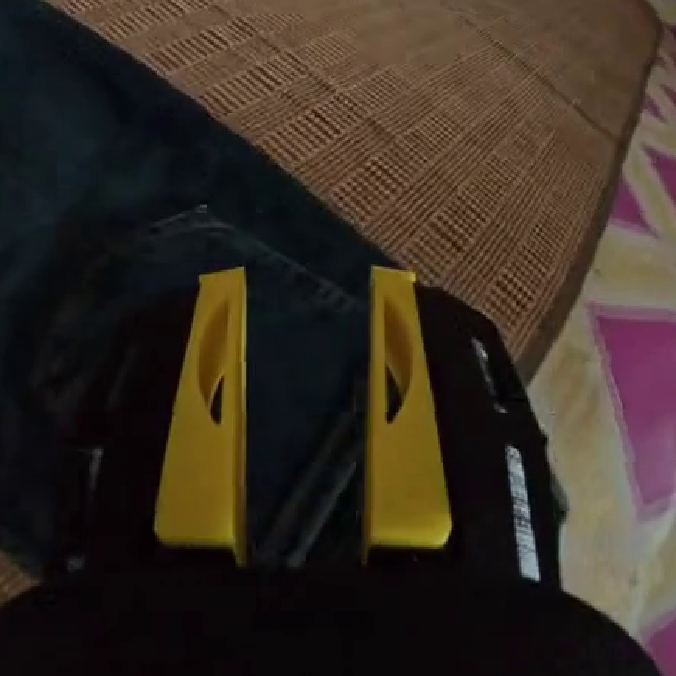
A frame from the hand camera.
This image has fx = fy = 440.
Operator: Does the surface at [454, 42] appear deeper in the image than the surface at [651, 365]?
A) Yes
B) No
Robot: A)
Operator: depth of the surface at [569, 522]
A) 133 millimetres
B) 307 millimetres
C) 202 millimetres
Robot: B)
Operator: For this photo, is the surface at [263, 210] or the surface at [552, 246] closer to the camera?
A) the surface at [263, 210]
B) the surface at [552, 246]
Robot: A)
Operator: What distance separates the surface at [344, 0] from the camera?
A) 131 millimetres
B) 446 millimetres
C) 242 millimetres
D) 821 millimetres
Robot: B)
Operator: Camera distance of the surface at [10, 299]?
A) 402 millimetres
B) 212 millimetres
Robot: B)
